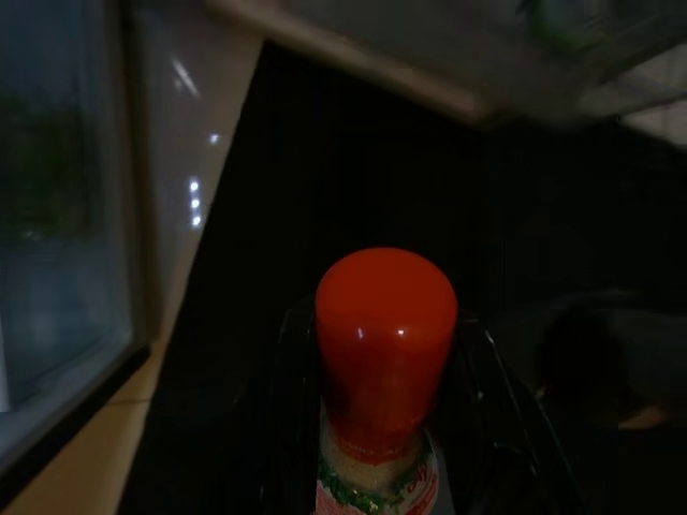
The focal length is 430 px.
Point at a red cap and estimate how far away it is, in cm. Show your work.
Position in the image: (384, 303)
Edges: (322, 355), (447, 355)
Apparent size = 447 − 322 = 125 px
Physical size ≈ 2.1 cm
Depth = focal length × physical size / apparent size = 430 × 2.1 / 125 = 7.2 cm
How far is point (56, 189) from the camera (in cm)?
42.0
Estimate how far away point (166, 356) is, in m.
0.579
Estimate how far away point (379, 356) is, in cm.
6.8
